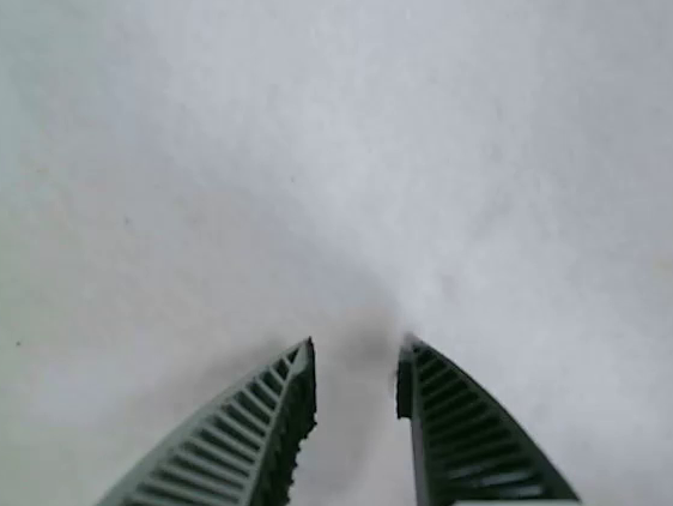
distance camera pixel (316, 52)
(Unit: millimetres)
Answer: About 138 mm.
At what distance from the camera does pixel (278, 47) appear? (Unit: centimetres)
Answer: About 13.8 cm.
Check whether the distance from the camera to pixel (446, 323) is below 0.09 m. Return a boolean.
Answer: False
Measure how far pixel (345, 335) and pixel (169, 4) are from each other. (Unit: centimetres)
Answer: About 9.6 cm.
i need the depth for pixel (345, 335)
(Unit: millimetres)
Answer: About 146 mm.
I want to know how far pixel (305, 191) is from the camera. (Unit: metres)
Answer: About 0.142 m.
